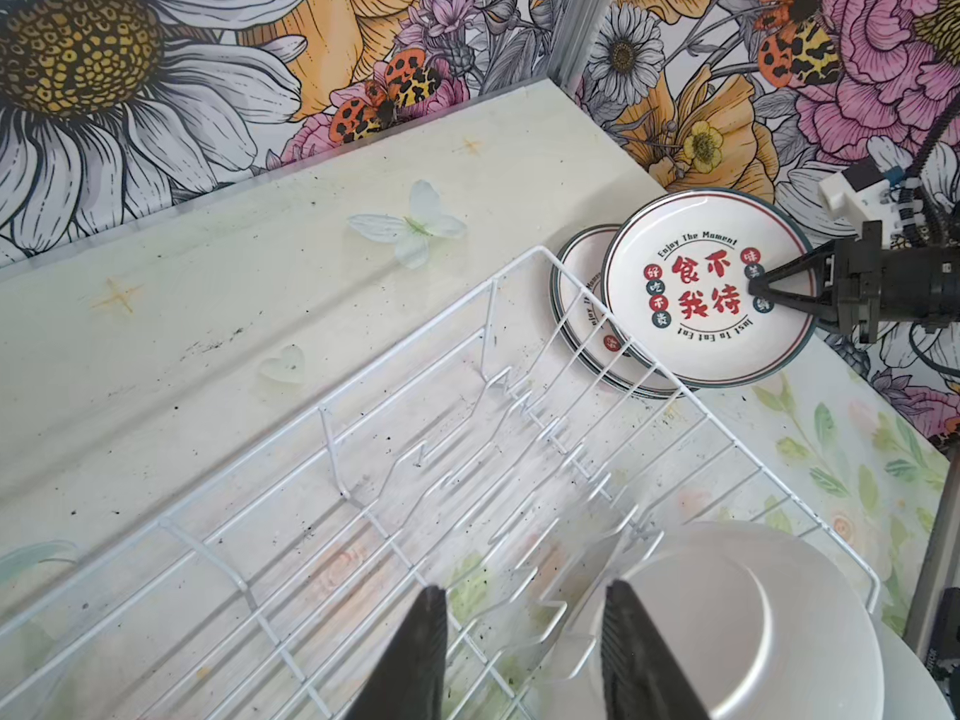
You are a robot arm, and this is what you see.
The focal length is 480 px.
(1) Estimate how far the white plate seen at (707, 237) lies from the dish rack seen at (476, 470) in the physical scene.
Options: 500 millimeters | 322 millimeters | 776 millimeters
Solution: 322 millimeters
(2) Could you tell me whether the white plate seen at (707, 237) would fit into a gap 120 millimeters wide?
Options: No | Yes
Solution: No
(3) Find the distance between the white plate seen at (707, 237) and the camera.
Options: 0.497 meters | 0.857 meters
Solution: 0.497 meters
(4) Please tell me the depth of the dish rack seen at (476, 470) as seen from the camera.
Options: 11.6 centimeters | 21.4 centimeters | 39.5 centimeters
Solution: 39.5 centimeters
